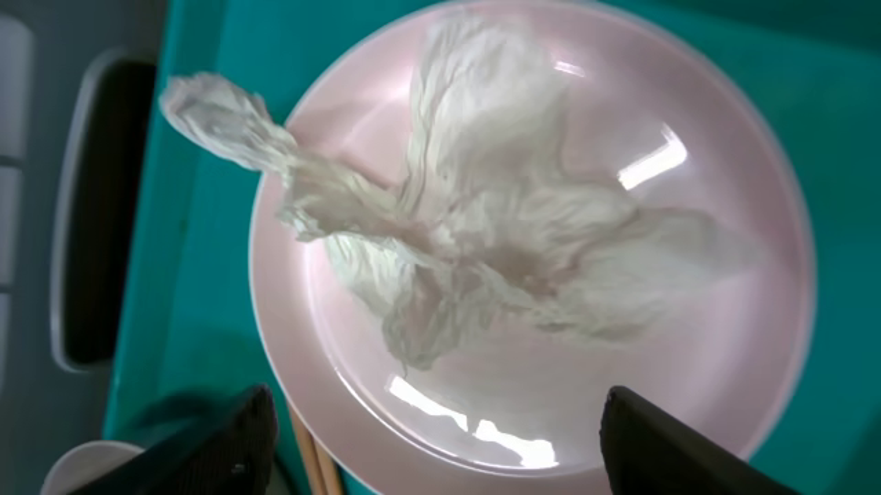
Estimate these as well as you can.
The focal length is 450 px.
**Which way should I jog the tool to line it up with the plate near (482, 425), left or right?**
Hmm, right.

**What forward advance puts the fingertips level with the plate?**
2.3 inches in the pointing direction.

